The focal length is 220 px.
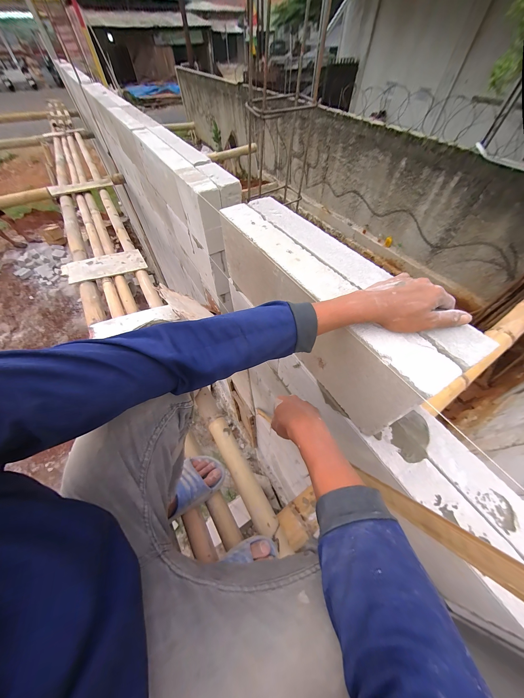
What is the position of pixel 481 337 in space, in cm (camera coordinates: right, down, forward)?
(31.3, -1.6, 31.7)

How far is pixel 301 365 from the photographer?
539 millimetres

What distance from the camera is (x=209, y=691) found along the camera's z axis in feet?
0.716

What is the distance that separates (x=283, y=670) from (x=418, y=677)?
0.134 metres

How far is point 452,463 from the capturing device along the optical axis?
0.407m

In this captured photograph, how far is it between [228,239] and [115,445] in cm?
52.8

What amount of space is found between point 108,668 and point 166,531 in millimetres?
186

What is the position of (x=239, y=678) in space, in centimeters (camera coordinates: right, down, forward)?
(-2.2, 31.8, 21.5)

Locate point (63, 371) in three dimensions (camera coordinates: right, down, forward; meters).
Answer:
(-0.179, 0.021, 0.201)

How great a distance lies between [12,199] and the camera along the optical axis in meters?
1.753

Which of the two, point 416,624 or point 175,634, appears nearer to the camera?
point 416,624

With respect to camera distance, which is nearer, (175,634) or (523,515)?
(175,634)

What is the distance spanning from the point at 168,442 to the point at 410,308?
396 millimetres

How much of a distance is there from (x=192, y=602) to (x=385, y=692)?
235 mm

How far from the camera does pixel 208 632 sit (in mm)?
248

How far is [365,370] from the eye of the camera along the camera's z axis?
1.149ft

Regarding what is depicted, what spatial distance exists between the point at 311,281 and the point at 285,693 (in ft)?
1.554

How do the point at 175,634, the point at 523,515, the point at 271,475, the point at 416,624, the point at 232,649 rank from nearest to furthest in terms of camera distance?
the point at 416,624
the point at 232,649
the point at 175,634
the point at 523,515
the point at 271,475

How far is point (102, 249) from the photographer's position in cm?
136.0

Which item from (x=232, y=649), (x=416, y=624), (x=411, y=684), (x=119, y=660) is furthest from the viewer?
(x=232, y=649)

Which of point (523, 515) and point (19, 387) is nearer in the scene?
point (19, 387)

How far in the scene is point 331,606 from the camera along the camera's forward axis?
0.638ft

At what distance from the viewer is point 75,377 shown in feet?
0.672
